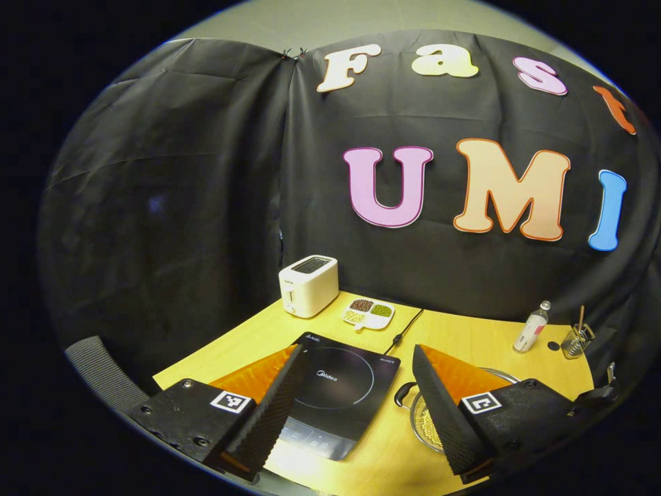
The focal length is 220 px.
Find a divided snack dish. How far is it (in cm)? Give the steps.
Position in the image: (368, 313)
Edges: (344, 309), (391, 321)
Size in the image = √((391 - 344)² + (321 - 309)²) = 49 px
True size ≈ 15.8 cm
Depth = focal length × true size / size in the image = 220 × 15.8 / 49 = 70.9 cm
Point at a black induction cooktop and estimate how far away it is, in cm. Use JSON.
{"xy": [343, 386], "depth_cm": 36.3}
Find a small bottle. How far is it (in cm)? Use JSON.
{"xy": [532, 327], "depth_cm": 42.0}
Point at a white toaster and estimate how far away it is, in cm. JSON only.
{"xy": [308, 284], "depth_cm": 63.1}
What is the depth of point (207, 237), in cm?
61.0
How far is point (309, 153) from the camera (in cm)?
75.7
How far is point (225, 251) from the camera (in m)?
0.687
